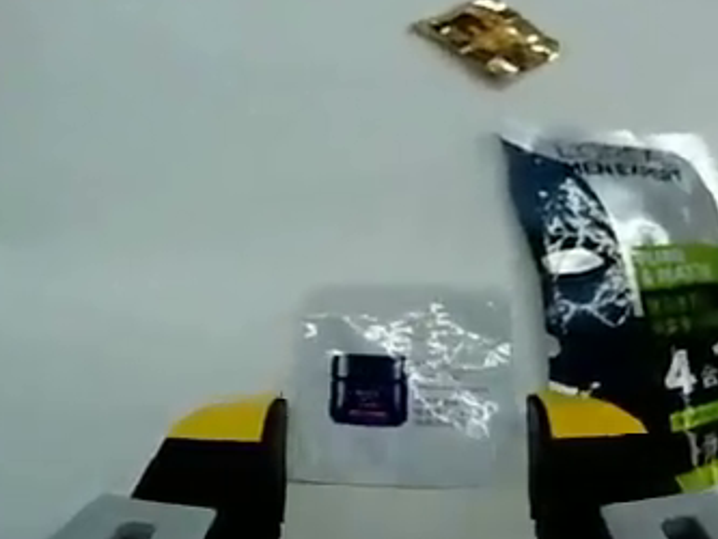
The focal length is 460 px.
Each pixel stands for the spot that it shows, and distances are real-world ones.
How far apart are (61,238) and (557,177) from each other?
20.0 centimetres

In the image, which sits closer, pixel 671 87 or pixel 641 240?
pixel 641 240

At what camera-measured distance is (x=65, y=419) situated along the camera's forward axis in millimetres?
126

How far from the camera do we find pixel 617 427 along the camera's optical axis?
0.08 metres

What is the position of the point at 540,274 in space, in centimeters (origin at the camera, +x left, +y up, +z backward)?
(-6.3, -0.3, -15.0)

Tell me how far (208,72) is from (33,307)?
0.436 ft

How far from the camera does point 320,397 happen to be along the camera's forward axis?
0.13 metres

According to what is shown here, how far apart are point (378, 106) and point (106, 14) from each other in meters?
0.20

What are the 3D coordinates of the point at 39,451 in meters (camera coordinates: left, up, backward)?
(0.109, -0.067, -0.120)

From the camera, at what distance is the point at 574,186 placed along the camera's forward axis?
0.16 m

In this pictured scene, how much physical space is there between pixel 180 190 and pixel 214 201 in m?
0.02

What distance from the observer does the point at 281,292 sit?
0.487ft

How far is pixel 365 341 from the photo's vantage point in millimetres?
141

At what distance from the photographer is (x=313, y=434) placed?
12.9 cm

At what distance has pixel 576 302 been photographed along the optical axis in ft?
0.47

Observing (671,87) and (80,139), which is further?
(671,87)

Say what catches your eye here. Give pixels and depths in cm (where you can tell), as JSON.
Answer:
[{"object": "flat clear sachet", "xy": [404, 380]}, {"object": "small gold packet", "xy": [486, 35], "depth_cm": 21.0}, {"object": "round white table", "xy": [177, 106], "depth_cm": 18.5}]

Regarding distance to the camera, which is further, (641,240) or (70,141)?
(70,141)
